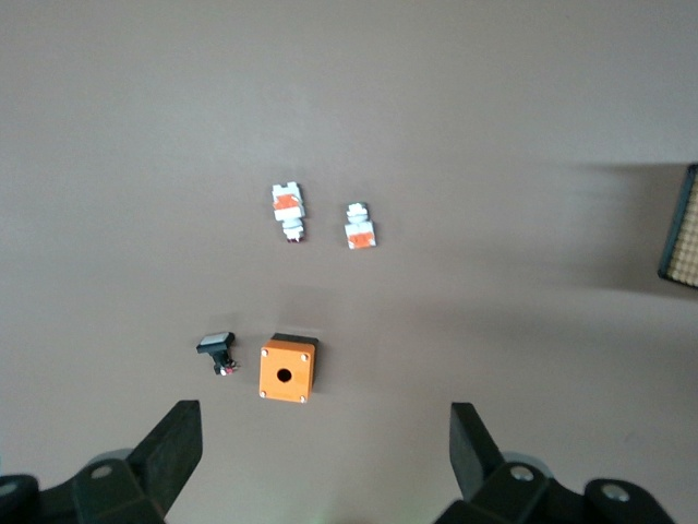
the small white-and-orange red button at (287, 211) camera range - 60 centimetres.
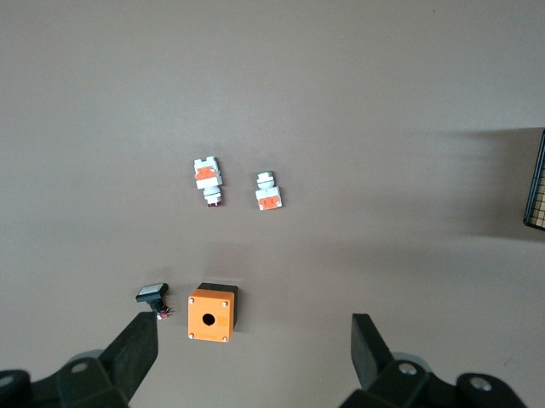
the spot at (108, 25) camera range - 56 centimetres.
